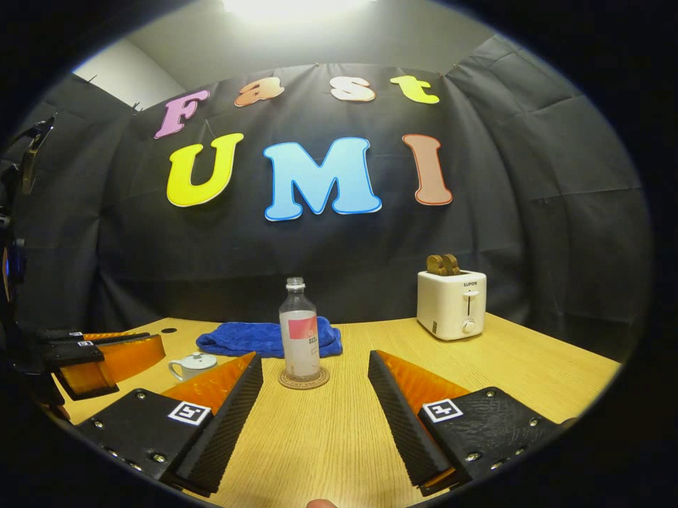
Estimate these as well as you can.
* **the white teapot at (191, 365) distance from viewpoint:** 25 centimetres
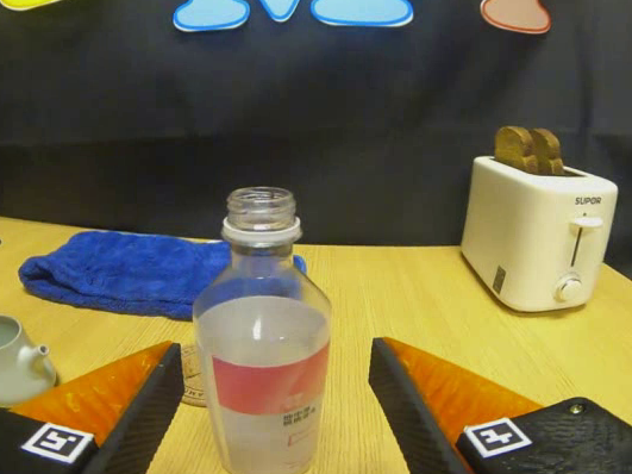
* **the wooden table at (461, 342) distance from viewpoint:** 35 centimetres
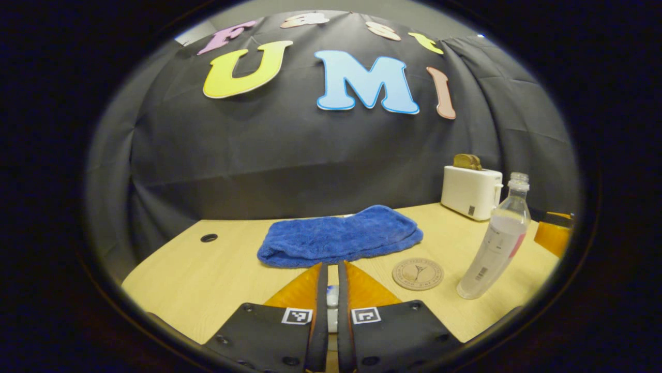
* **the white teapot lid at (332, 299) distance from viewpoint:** 9 centimetres
